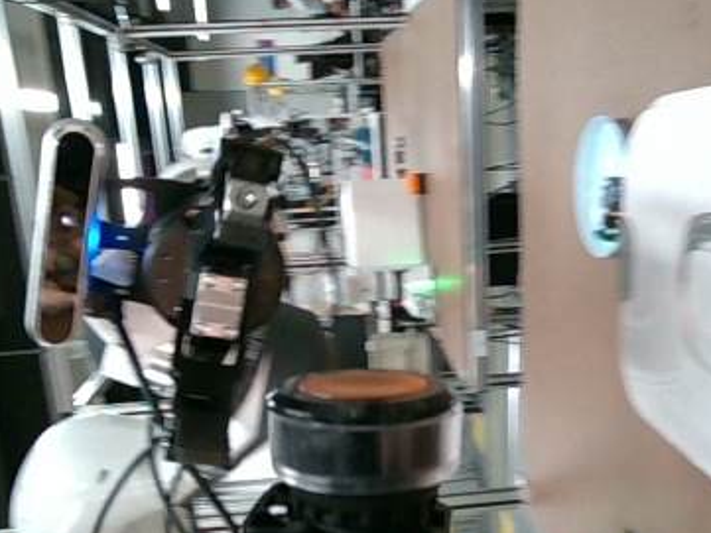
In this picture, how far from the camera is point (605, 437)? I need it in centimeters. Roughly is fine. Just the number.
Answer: 108
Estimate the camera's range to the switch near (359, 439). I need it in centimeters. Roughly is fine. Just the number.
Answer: 13
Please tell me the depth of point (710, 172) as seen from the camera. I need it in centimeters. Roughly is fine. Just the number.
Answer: 44
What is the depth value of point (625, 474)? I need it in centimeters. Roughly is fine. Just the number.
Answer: 102
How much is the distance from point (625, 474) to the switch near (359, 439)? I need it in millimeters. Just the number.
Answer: 997
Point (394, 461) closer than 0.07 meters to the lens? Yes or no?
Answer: No.
